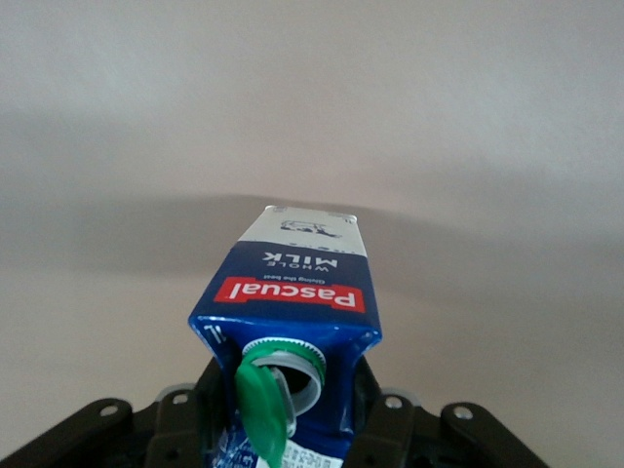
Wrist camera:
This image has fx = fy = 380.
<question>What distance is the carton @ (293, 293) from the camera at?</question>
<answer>About 149 millimetres.</answer>
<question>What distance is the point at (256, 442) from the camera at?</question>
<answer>About 126 millimetres.</answer>
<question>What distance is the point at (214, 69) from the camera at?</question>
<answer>About 346 millimetres.</answer>
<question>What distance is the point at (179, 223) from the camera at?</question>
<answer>About 389 millimetres.</answer>
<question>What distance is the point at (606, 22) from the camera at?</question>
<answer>About 349 millimetres.</answer>
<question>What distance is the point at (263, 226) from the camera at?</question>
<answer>About 235 millimetres.</answer>
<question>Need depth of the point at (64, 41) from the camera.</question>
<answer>About 334 millimetres.</answer>
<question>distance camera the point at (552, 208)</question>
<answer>About 400 millimetres.</answer>
